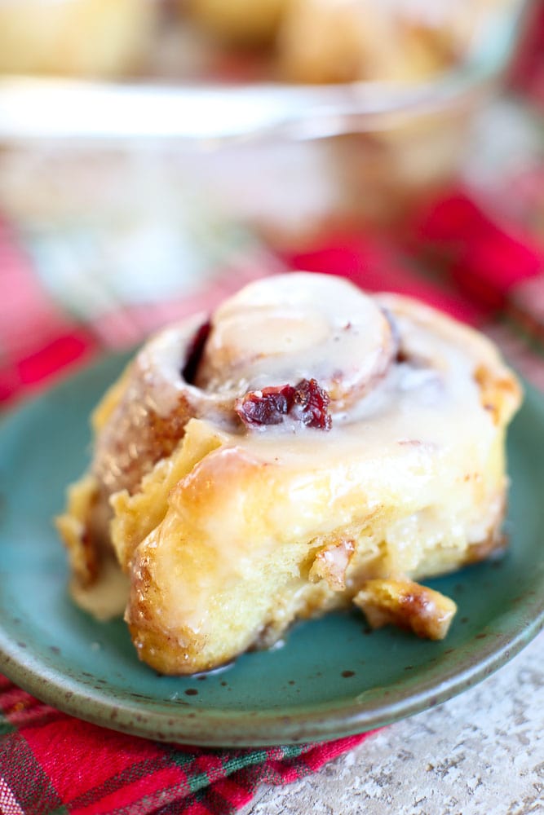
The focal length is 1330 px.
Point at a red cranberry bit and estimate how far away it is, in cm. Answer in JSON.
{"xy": [286, 405], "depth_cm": 24.0}
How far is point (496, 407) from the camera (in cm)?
25.8
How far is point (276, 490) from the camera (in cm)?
22.6
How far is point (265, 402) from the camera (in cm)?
23.9
